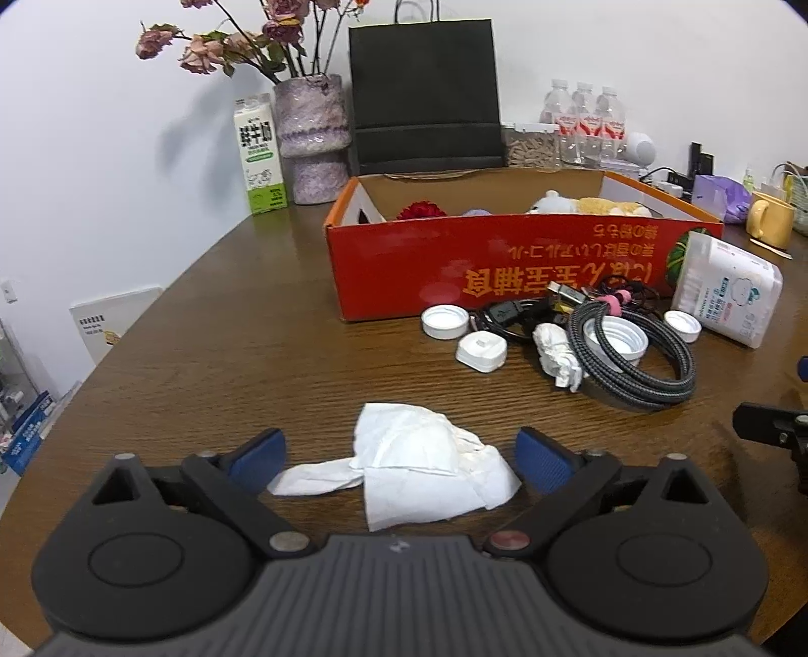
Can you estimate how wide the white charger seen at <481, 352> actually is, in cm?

3.0 centimeters

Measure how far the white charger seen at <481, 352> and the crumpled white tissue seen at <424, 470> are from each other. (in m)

0.101 meters

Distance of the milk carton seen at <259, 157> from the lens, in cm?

61.7 centimeters

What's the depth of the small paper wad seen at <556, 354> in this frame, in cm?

19.2 centimeters

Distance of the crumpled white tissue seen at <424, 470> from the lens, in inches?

5.3 inches

